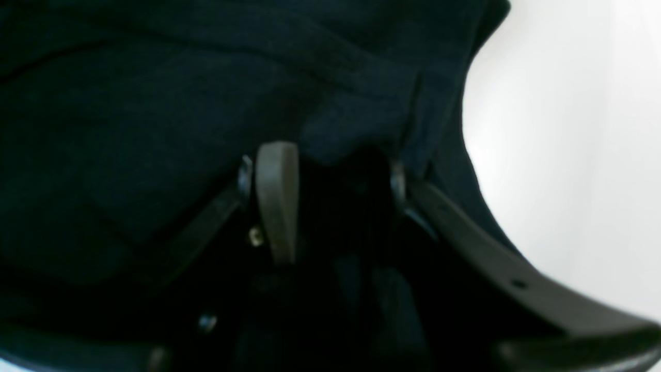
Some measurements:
The actual distance between the spot at (660,172) and the spot at (646,105) is close to 3.8cm.
The camera is separated from the spot at (578,169) by 14.9cm.
Measured point to point, the spot at (578,169) and the spot at (597,140) are 2.0cm apart.
